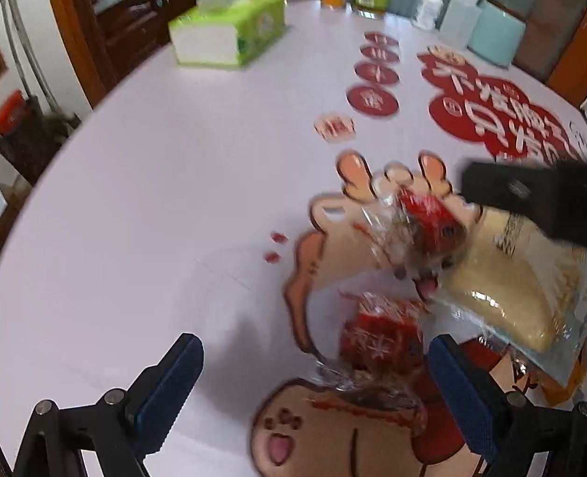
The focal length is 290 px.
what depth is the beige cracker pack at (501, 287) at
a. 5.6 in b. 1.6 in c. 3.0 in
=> a
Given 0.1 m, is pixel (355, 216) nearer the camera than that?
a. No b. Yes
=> a
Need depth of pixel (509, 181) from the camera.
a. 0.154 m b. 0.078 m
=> b
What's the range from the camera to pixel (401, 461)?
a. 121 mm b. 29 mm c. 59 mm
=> a
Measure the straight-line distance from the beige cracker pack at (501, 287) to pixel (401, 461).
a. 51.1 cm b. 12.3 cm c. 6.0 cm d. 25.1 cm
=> b
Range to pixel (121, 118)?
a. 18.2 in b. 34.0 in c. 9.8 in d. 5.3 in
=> c
